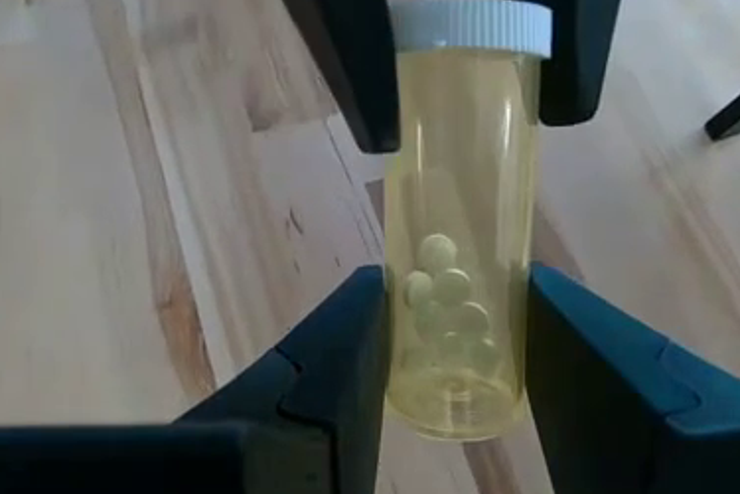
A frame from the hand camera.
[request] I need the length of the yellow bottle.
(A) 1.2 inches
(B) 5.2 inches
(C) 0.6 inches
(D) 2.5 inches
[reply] (D)
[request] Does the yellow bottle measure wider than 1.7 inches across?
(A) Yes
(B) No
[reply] (B)
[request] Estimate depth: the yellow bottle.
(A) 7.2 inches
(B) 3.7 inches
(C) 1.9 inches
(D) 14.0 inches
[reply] (B)
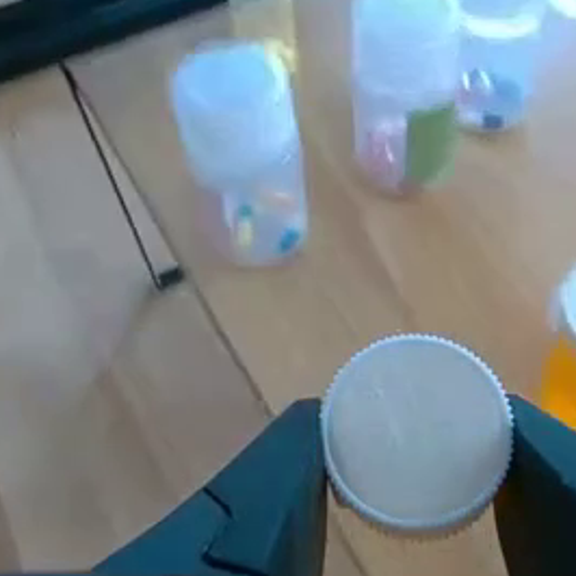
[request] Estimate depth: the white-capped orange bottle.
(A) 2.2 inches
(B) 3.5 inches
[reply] (B)
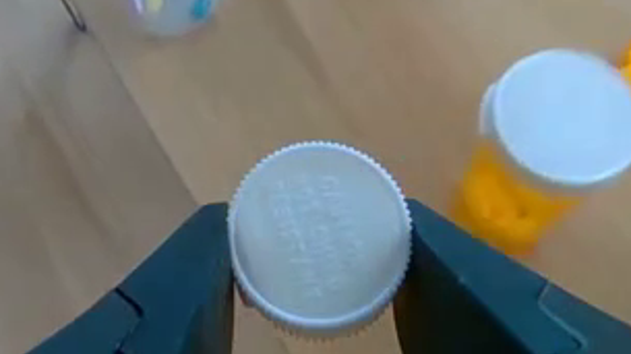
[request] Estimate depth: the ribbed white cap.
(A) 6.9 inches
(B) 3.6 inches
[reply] (B)
